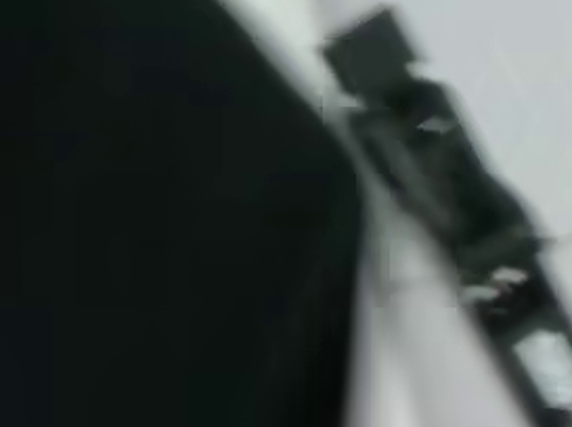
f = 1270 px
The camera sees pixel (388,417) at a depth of 63.5cm.
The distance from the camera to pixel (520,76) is 73.9cm.
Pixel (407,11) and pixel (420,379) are 21.9cm apart.
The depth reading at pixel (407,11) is 76.0cm.
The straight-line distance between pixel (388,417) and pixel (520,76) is 22.5cm.
